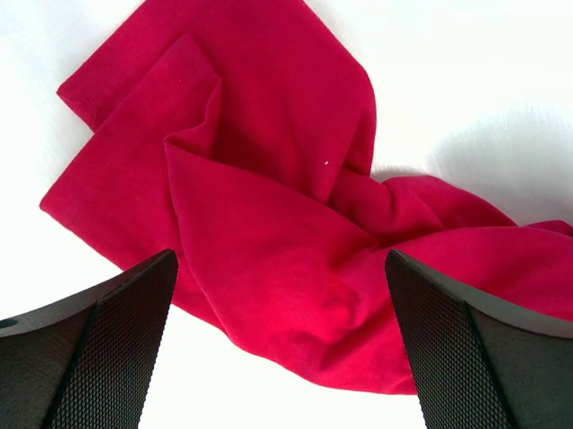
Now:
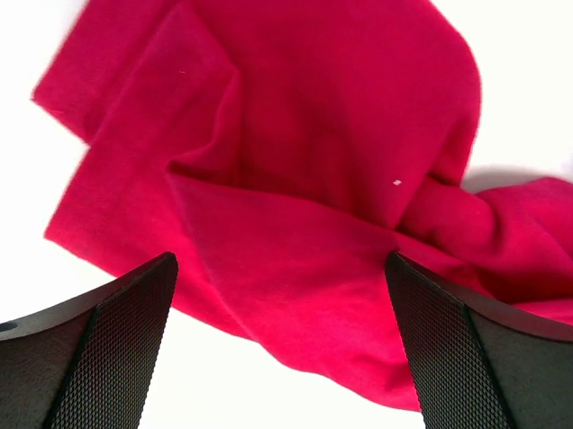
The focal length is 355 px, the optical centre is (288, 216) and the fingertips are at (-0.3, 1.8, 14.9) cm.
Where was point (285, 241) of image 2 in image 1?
[247, 210]
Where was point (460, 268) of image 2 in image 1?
[372, 243]
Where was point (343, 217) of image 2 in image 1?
[291, 192]
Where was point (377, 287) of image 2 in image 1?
[316, 255]
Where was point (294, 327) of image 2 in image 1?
[248, 298]
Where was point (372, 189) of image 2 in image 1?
[309, 170]
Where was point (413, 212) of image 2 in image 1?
[338, 193]
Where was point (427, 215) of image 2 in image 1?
[347, 194]
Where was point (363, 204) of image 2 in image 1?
[303, 182]
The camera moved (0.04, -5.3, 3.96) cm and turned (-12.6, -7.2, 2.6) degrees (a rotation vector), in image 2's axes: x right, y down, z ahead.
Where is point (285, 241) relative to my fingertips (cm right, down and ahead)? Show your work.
Match in image 1: (247, 210)
Lens distortion: small
With the camera's turn undone = (247, 210) rotated by (12.6, 7.2, -2.6) degrees = (289, 131)
Disparity in y = 131 - 241 = -110 px
Pixels from centre = 131 - 216 = -85 px
Depth = (focal length · move down - pixels from centre · move ahead) / disparity = (355 · (-5.3) - (-85) · 3.96) / (-110) = (-1881.5 - (-336.6)) / (-110) = -1544.9 / (-110) = 14.0 cm
Right of the camera = (x - centre x) · depth / focal length = (285 - 288) · 14.0 / 355 = -0.1 cm
Down from the camera = (y - centre y) · depth / focal length = (241 - 216) · 14.0 / 355 = 1.0 cm
Offset = (right, down, depth) - fingertips = (-0.1, 1.0, 14.0) - (-0.3, 1.8, 14.9) = (0.2, -0.8, -0.9) cm
Between the fingers? maybe
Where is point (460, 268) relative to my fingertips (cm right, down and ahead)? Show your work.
Match in image 1: (372, 243)
Lens distortion: small
With the camera's turn undone = (372, 243) rotated by (12.6, 7.2, -2.6) degrees = (421, 159)
Disparity in y = 159 - 268 = -109 px
Pixels from centre = 159 - 216 = -57 px
Depth = (focal length · move down - pixels from centre · move ahead) / disparity = (355 · (-5.3) - (-57) · 3.96) / (-109) = (-1881.5 - (-225.72)) / (-109) = -1655.78 / (-109) = 15.2 cm
Right of the camera = (x - centre x) · depth / focal length = (460 - 288) · 15.2 / 355 = 7.4 cm
Down from the camera = (y - centre y) · depth / focal length = (268 - 216) · 15.2 / 355 = 2.2 cm
Offset = (right, down, depth) - fingertips = (7.4, 2.2, 15.2) - (-0.3, 1.8, 14.9) = (7.7, 0.4, 0.3) cm
Between the fingers? no
